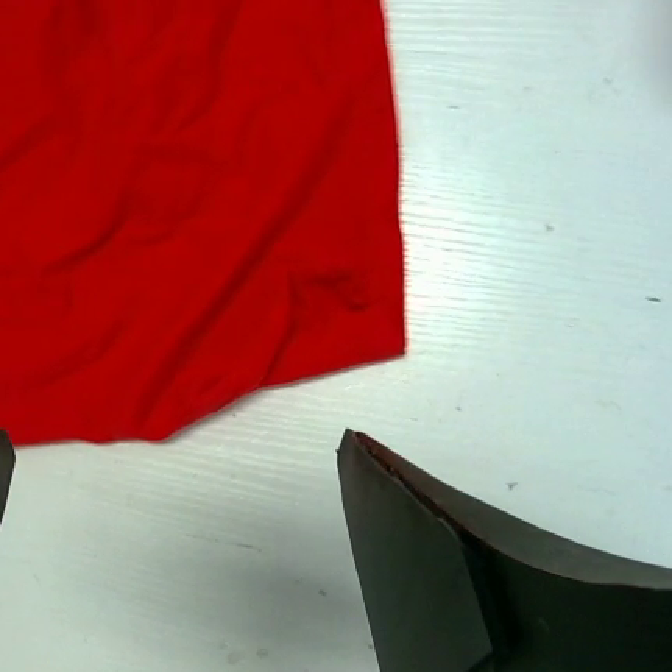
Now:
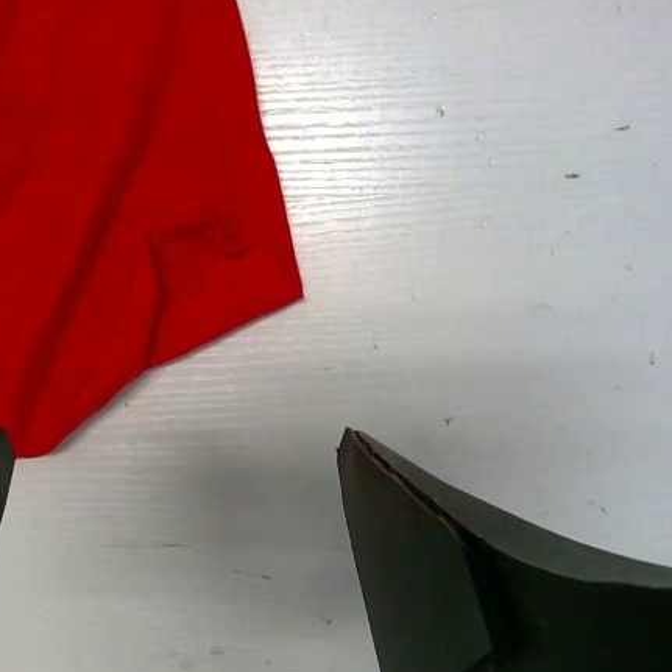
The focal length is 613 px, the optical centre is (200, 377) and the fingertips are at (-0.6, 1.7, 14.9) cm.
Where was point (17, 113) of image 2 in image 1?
[205, 162]
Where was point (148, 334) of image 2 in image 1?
[272, 357]
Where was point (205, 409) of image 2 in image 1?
[300, 432]
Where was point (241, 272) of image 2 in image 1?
[358, 322]
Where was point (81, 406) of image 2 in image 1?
[198, 406]
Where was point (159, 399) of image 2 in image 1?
[264, 416]
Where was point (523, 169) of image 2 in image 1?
[611, 286]
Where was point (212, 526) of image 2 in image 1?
[284, 536]
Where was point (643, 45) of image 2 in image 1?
out of view
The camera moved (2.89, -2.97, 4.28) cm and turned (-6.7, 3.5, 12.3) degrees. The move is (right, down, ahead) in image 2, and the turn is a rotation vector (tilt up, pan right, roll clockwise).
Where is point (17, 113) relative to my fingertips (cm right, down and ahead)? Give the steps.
Match in image 1: (205, 162)
Lens distortion: small
Without the rotation = (205, 162) rotated by (6.7, -3.5, -12.3) degrees = (111, 85)
Parallax in x = 111 − 17 = 94 px
Pixels from centre = 111 − 200 = -89 px
Depth = (focal length × move right − pixels from centre × move ahead) ÷ parallax = (613 × 2.89 − (-89) × 4.28) ÷ 94 = (1771.57 − (-380.92)) ÷ 94 = 2152.49 ÷ 94 = 22.9 cm
Right of the camera ≈ -6.9 cm
Down from the camera ≈ -10.0 cm
Offset = (right, down, depth) − fingertips = (-6.9, -10.0, 22.9) − (-0.6, 1.7, 14.9) = (-6.3, -11.7, 8.0) cm
Between the fingers? no
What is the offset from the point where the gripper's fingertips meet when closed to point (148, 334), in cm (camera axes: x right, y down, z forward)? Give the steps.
Match in image 1: (272, 357)
Lens distortion: small
Without the rotation = (272, 357) rotated by (6.7, -3.5, -12.3) degrees = (221, 274)
Parallax in x = 221 − 148 = 73 px
Pixels from centre = 221 − 200 = 21 px
Depth = (focal length × move right − pixels from centre × move ahead) ÷ parallax = (613 × 2.89 − 21 × 4.28) ÷ 73 = (1771.57 − 89.88) ÷ 73 = 1681.69 ÷ 73 = 23.0 cm
Right of the camera = (x − centre x) × depth ÷ focal length = (148 − 200) × 23.0 ÷ 613 = -2.0 cm
Down from the camera = (y − centre y) × depth ÷ focal length = (334 − 377) × 23.0 ÷ 613 = -1.6 cm
Offset = (right, down, depth) − fingertips = (-2.0, -1.6, 23.0) − (-0.6, 1.7, 14.9) = (-1.4, -3.3, 8.1) cm
Between the fingers? no
